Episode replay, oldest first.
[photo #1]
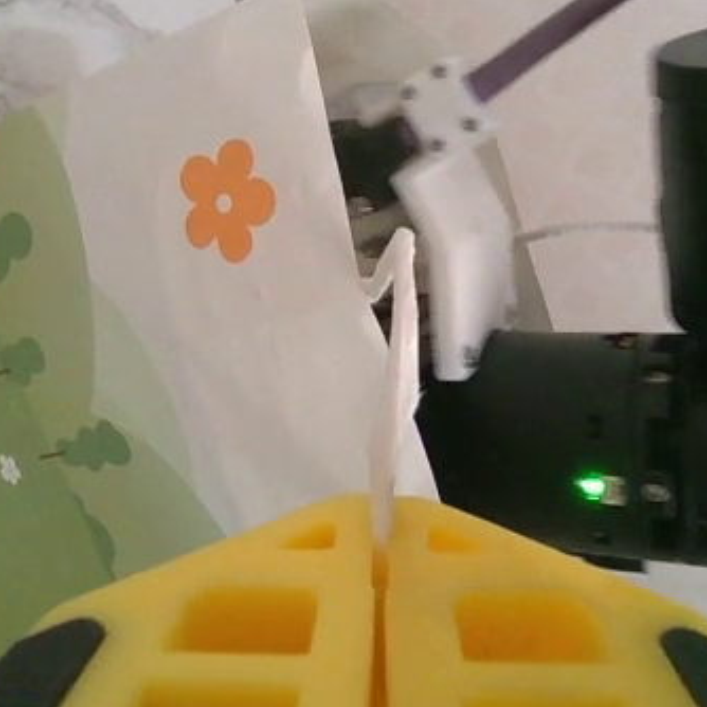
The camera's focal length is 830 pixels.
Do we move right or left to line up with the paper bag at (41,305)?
left
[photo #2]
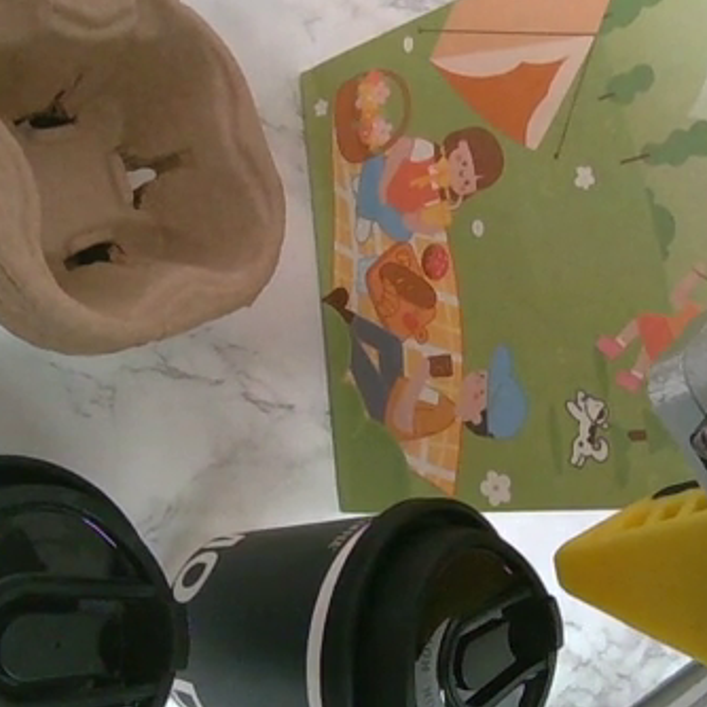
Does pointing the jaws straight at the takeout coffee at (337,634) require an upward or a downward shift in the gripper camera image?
down
